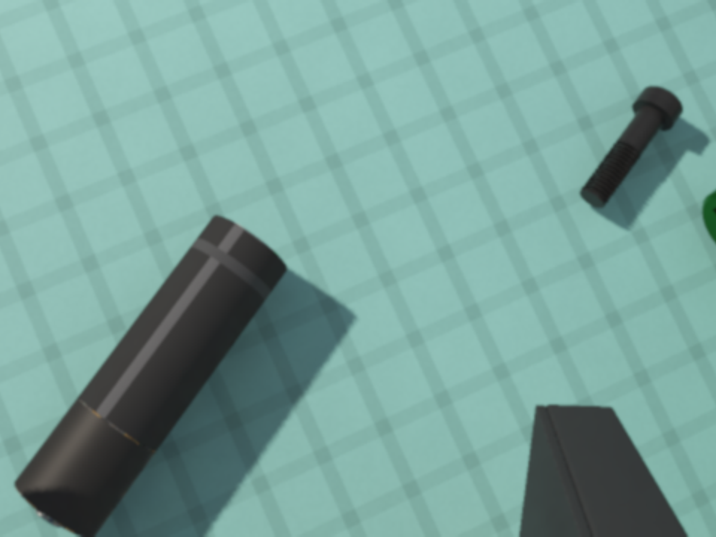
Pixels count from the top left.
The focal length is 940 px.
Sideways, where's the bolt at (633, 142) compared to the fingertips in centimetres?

6.4 cm to the right

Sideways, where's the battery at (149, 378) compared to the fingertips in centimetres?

1.1 cm to the left

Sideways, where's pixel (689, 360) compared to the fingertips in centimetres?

7.5 cm to the right

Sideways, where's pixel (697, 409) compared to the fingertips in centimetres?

7.6 cm to the right

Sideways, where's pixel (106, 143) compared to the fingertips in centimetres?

2.3 cm to the left

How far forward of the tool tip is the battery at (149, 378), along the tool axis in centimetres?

2.2 cm

